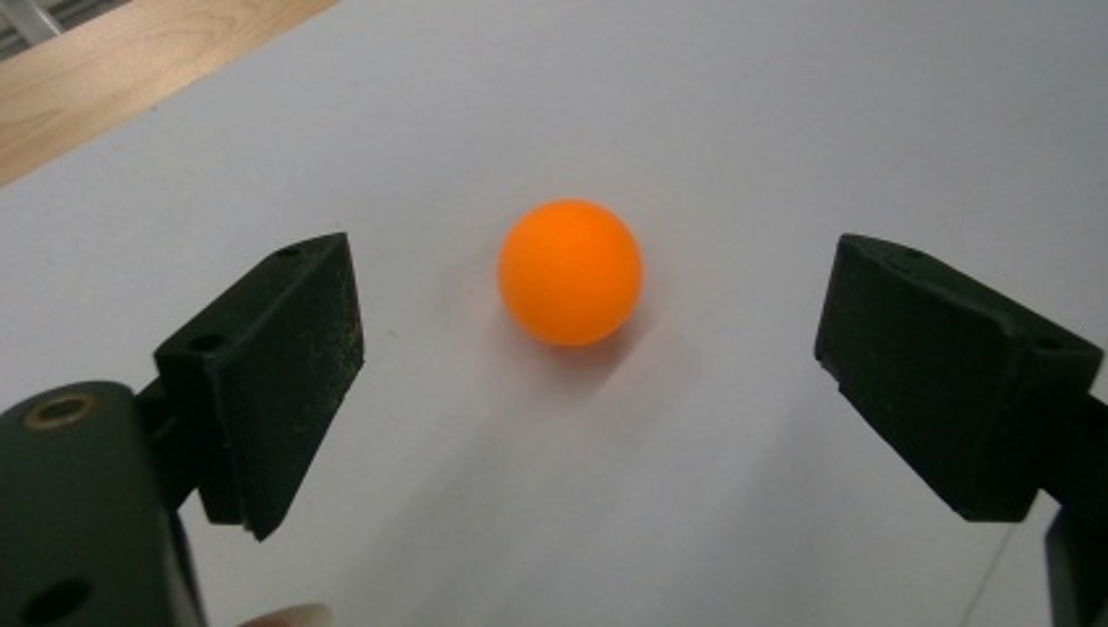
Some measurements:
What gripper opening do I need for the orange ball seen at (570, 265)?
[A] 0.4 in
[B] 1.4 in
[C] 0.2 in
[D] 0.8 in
[B]
